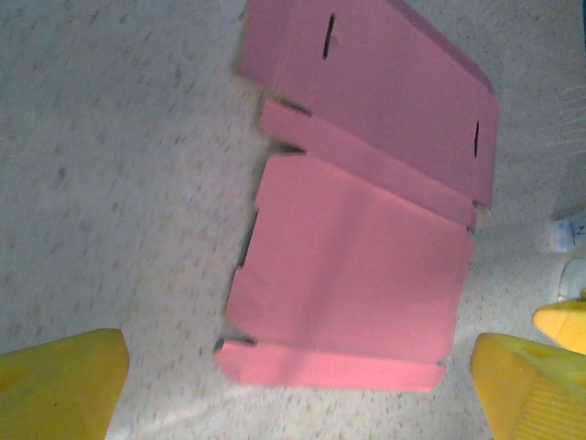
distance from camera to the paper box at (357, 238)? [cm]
28.3 cm.
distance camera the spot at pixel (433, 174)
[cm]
33.9 cm.
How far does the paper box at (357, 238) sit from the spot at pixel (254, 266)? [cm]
9.3 cm.
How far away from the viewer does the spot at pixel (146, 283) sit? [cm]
19.8 cm.
